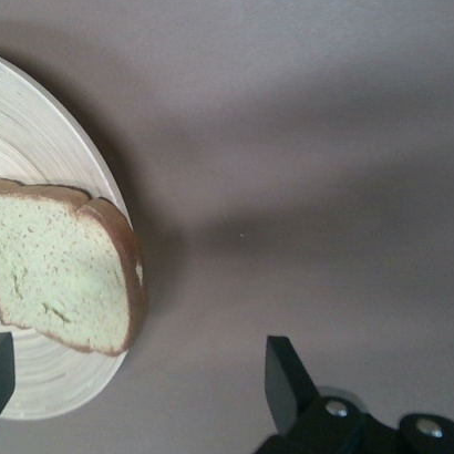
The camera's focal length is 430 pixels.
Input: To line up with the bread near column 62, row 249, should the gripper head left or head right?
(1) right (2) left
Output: (2) left
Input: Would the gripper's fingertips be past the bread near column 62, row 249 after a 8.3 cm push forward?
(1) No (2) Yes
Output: (1) No
